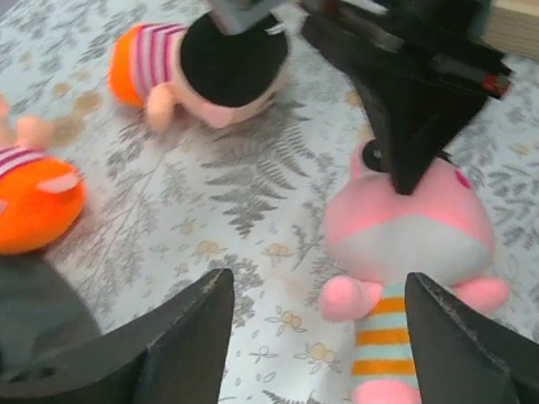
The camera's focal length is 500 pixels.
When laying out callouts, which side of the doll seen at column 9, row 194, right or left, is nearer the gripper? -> right
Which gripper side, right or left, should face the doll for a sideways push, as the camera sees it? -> left
